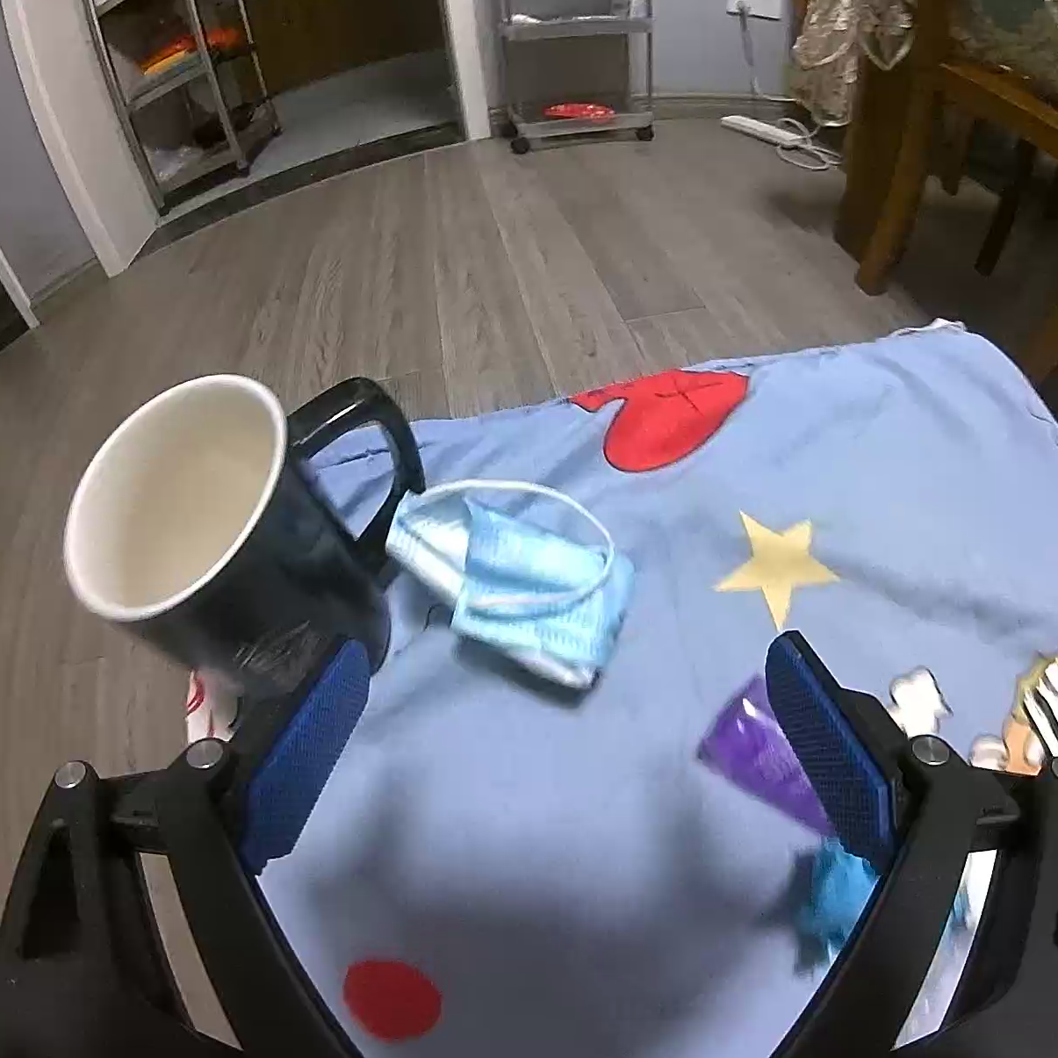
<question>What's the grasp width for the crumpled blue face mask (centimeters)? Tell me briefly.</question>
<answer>Around 8.6 cm across.</answer>
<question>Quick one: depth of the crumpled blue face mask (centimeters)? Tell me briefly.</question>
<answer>17.6 cm.</answer>
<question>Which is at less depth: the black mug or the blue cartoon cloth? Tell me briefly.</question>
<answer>Closer: the black mug</answer>
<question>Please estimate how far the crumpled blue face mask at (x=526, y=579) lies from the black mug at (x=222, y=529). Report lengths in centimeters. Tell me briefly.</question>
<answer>Roughly 10.2 cm.</answer>
